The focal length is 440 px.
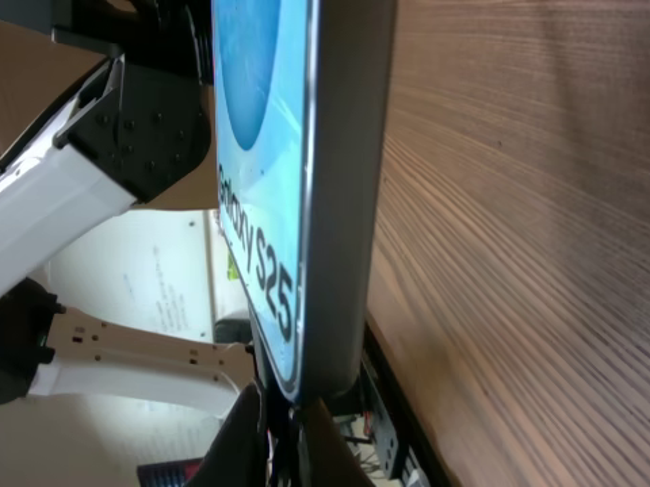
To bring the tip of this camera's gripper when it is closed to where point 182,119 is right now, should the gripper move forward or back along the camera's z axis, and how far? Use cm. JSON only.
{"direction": "forward", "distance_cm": 12.1}

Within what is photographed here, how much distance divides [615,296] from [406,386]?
0.874ft

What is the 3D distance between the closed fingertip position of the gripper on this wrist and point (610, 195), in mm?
192

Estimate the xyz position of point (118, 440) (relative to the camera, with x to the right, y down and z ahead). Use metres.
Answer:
(-1.641, 1.568, 3.329)

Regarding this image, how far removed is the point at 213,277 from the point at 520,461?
2.858 m

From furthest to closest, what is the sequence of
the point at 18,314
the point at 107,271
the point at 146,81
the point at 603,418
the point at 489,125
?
the point at 107,271 → the point at 18,314 → the point at 489,125 → the point at 603,418 → the point at 146,81

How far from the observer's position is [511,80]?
0.890 feet

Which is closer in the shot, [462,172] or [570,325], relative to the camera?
[570,325]

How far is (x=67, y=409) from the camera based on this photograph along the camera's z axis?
3098mm

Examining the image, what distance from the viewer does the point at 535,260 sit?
26.3 centimetres

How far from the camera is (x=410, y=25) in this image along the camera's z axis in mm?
390

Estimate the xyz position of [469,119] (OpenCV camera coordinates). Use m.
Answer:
(0.099, -0.086, 0.315)

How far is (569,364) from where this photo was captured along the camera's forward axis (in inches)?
9.58

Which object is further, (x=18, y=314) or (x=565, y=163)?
(x=18, y=314)

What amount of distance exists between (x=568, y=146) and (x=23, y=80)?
0.811 m

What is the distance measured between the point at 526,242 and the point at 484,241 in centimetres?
4.1

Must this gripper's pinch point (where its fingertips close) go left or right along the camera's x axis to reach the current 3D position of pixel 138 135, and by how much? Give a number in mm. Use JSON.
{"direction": "left", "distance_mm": 85}

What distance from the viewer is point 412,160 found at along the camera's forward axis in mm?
405

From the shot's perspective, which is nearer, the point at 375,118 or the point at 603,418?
the point at 375,118

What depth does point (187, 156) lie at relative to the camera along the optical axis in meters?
0.230

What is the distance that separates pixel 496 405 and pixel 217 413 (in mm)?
253

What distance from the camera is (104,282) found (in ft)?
9.393

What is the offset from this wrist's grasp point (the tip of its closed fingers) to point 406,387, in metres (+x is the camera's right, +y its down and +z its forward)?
(0.090, 0.109, 0.353)

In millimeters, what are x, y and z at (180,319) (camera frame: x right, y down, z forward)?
(-1062, 562, 3139)

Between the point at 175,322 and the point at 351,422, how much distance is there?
292.1cm

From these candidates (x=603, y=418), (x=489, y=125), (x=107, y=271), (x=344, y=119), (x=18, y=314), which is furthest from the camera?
(x=107, y=271)

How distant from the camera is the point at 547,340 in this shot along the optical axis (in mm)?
258
